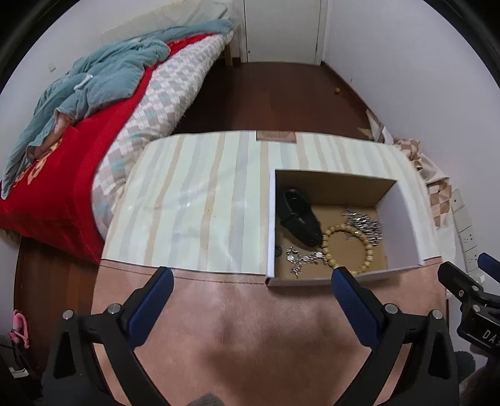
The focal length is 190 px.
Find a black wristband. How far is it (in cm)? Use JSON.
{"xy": [300, 219], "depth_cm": 20.8}
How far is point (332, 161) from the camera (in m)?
0.30
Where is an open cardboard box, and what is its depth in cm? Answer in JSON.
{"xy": [406, 217], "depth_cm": 18.0}
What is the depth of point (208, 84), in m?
1.36
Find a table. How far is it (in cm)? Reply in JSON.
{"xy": [194, 206], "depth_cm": 26.6}
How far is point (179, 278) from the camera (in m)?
0.22
